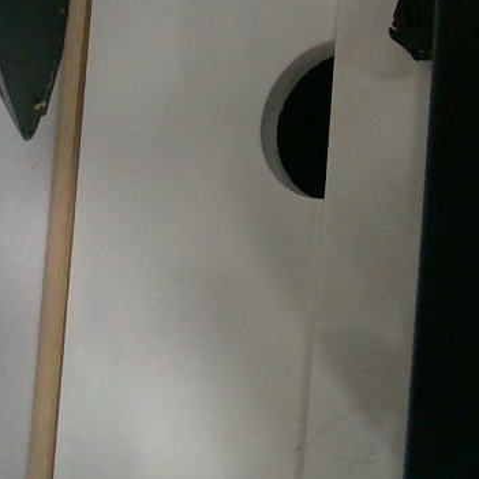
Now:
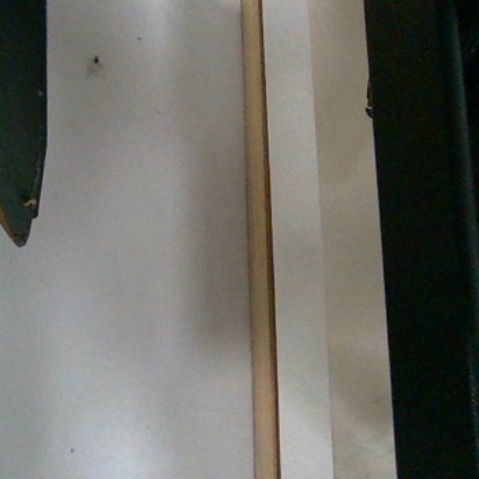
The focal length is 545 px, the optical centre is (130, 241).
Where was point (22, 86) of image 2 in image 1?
on the gripper
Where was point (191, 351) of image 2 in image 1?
out of view
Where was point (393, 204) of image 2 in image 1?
on the gripper
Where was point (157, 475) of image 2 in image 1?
out of view
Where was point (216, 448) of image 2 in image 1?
out of view
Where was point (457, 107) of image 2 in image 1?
on the gripper
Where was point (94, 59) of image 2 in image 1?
out of view
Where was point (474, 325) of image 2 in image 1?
on the gripper
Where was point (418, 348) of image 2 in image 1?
on the gripper
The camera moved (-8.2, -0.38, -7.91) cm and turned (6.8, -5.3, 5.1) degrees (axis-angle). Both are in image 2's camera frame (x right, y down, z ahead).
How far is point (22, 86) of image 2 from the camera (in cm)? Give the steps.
Match in image 1: it moves with the camera, so can't triangulate
Depth by eye ≈ 8.2 cm
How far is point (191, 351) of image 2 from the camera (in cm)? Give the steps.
Match in image 1: out of view, so can't triangulate
Depth by eye ≈ 27.3 cm
